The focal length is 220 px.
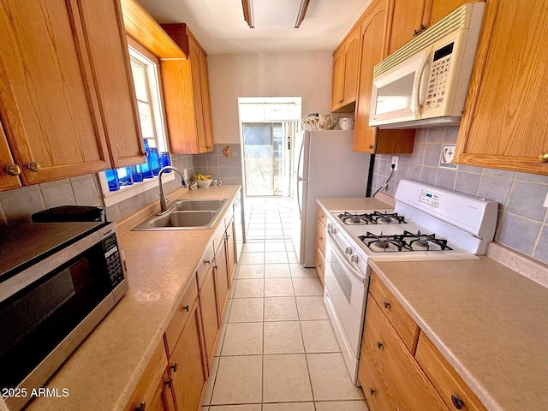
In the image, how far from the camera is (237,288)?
7.42 ft

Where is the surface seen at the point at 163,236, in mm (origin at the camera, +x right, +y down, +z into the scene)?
(-679, 193, 1376)

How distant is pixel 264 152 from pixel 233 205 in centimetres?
334

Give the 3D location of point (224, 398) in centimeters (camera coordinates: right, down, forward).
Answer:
(-29, 115, 132)

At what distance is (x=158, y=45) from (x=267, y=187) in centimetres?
405

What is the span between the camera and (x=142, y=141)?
1.25m

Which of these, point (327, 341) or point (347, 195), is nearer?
point (327, 341)

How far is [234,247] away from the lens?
244 centimetres

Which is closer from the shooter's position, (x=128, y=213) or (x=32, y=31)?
(x=32, y=31)

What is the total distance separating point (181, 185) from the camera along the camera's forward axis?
260 centimetres

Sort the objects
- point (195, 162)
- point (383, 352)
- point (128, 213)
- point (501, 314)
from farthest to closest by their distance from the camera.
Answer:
point (195, 162) → point (128, 213) → point (383, 352) → point (501, 314)

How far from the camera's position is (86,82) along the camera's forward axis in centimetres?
87

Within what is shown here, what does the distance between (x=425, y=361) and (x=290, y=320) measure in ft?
4.10

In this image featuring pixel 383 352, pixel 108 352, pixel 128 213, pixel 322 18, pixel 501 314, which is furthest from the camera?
pixel 322 18

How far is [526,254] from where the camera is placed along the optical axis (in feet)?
3.13

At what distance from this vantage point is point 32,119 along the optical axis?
669 millimetres

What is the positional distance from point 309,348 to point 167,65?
2.77m

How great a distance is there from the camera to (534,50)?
2.23ft

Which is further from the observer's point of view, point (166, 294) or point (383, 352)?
point (383, 352)

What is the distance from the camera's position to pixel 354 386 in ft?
4.50

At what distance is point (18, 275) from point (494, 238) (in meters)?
1.72

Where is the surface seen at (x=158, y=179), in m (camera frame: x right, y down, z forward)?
(-0.92, -0.21, 1.78)

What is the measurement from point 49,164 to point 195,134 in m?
1.69
